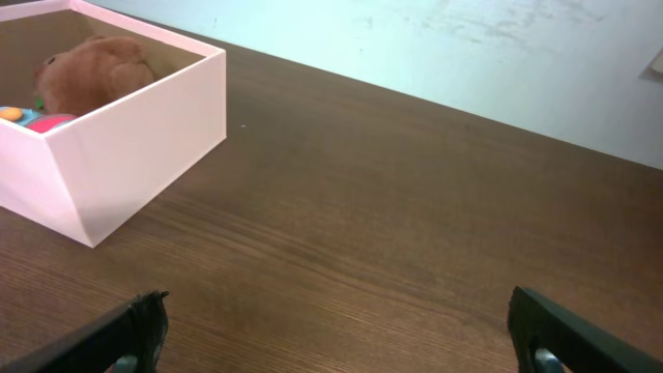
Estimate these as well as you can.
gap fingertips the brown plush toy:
32.1 cm.
